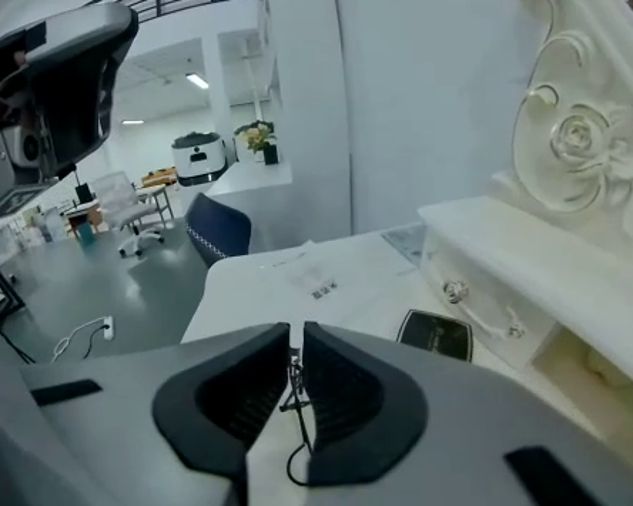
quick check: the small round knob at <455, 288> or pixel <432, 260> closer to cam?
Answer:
the small round knob at <455, 288>
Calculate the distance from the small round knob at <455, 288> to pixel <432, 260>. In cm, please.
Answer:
5.7 centimetres
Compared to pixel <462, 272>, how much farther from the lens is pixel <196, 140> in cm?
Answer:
150.5 centimetres
